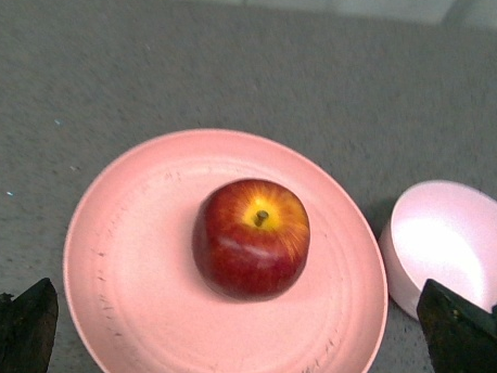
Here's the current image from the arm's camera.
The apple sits 159 millimeters from the gripper's fingertips.
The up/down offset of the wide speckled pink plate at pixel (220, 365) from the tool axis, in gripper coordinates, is 163 millimeters down.
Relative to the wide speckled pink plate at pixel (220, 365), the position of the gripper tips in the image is higher.
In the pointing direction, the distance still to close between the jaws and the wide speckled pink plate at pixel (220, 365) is 120 millimeters.
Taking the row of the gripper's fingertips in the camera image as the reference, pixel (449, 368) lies below it.
